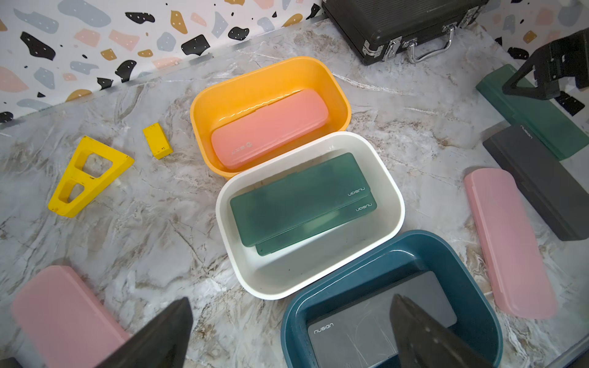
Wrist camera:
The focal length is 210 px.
Query: How wide must the gripper open to fit around the matte green pencil case near 293,208 in mm? Digits only.
Result: 94
Query: The matte green pencil case near 293,208 length in mm? Digits only.
Result: 193
Query: How far off is the pink case near 520,284 from whoever took this picture in mm? Digits only.
Result: 304
Query: Depth estimate for the matte green pencil case near 293,208, please. I need it in mm. Digits only.
Result: 290
